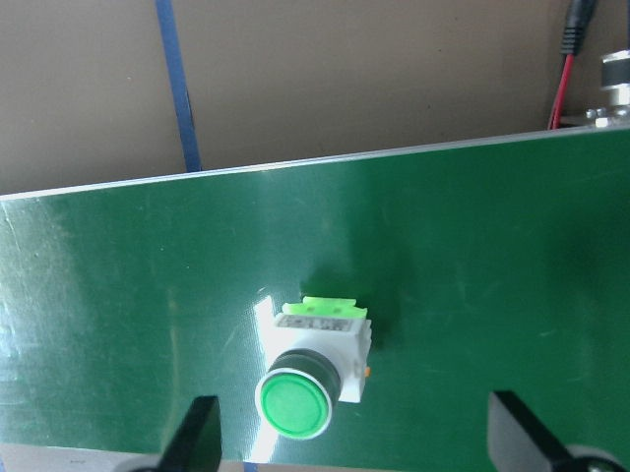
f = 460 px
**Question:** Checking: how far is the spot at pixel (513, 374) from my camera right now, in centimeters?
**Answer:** 19.6 cm, roughly.

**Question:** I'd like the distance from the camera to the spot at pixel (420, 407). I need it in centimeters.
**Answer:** 20.9 cm.

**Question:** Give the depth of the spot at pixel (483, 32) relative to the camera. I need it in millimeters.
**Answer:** The camera is 241 mm from the spot at pixel (483, 32).

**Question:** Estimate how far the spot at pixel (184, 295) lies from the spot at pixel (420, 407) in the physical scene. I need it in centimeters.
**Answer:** ~12.6 cm

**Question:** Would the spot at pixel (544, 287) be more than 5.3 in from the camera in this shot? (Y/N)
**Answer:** Y

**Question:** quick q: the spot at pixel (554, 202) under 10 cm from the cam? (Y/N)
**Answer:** N

